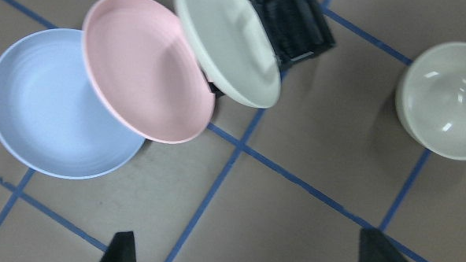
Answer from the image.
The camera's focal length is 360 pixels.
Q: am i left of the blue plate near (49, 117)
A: no
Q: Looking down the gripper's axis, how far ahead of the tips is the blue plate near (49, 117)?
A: The blue plate near (49, 117) is 0.352 m ahead.
